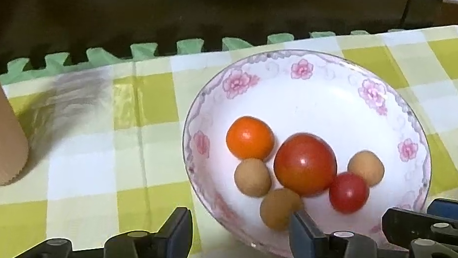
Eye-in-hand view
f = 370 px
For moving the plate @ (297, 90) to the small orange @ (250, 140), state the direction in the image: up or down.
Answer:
down
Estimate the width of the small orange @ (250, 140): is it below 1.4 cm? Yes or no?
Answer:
No
